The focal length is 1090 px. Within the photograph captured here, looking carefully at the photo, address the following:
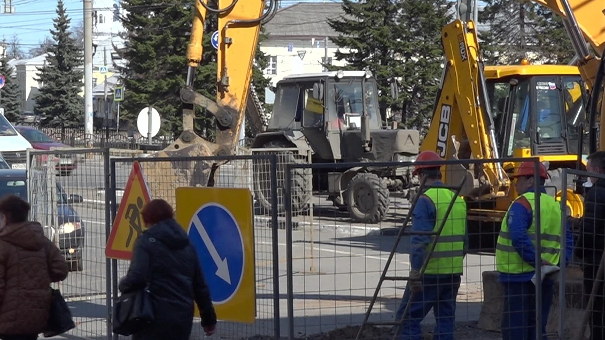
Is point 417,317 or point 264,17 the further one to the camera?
point 264,17

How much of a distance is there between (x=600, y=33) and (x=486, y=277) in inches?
171

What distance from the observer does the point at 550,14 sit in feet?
171

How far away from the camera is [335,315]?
1074 cm

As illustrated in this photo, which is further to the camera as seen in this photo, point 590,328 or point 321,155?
point 321,155

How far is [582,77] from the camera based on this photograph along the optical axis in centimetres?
1384

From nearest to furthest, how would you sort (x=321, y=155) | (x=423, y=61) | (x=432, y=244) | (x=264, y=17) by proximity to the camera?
(x=432, y=244)
(x=264, y=17)
(x=321, y=155)
(x=423, y=61)

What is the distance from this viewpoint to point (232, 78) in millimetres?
13194

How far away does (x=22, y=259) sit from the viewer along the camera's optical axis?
709 centimetres

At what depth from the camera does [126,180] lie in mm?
8824

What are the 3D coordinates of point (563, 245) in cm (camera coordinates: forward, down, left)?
(809, 54, -188)

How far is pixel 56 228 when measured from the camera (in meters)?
10.4

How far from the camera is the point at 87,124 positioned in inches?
1908

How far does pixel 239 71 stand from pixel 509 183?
5625mm

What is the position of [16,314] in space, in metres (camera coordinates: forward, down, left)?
(7.00, 0.94, 1.85)

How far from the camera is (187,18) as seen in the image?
57468 mm

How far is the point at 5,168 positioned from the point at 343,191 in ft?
25.2

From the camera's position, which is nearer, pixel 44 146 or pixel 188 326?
pixel 188 326

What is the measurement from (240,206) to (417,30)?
4606 cm

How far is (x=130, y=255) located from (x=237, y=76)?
503 centimetres

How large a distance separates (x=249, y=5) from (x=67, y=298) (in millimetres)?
4751

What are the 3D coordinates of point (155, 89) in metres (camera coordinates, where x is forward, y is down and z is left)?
(57.77, -4.28, 7.79)

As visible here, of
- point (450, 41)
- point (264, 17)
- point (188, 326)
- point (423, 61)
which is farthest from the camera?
point (423, 61)
